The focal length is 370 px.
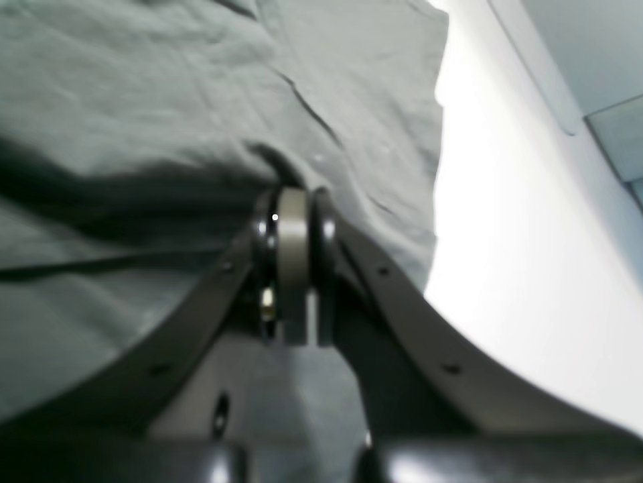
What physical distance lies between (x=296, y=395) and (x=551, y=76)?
416mm

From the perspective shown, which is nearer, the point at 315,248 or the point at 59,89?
the point at 315,248

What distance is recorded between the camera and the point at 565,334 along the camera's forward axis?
0.327m

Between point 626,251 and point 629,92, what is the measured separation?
176 mm

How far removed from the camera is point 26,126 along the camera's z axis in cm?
12.7

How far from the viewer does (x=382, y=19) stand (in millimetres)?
250

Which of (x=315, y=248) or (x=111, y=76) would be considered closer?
(x=315, y=248)

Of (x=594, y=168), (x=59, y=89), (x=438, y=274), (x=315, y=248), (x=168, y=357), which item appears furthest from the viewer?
(x=594, y=168)

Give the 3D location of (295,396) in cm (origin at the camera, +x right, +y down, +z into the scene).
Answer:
(-1.2, 7.1, 16.8)

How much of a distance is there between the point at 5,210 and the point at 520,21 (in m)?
0.449

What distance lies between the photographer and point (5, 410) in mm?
110

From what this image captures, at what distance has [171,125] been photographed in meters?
0.159

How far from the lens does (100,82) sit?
0.145 m

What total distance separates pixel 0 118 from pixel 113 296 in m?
0.074

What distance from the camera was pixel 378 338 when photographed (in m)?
0.073

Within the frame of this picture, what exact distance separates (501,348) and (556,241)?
0.138 m

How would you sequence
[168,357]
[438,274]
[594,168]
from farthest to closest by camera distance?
[594,168], [438,274], [168,357]

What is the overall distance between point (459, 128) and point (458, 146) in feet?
0.051

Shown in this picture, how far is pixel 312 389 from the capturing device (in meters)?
0.173

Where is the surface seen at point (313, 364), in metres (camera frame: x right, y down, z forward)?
(-0.004, 0.059, 0.177)

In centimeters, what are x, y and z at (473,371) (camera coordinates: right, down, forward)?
(2.3, 2.0, 5.8)

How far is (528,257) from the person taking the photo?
0.309 meters

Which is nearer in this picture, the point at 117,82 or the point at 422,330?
the point at 422,330
